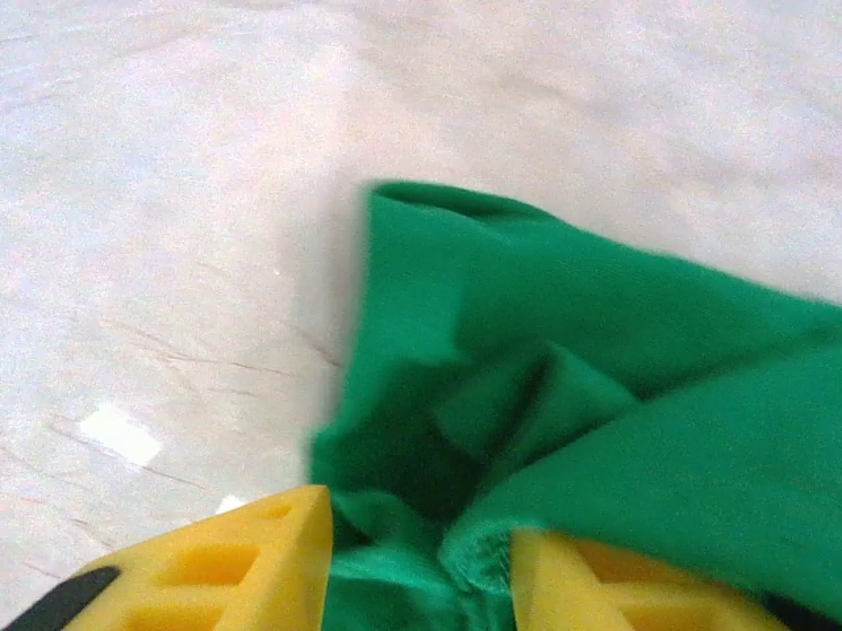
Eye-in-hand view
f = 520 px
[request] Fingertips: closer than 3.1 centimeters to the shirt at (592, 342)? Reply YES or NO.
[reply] NO
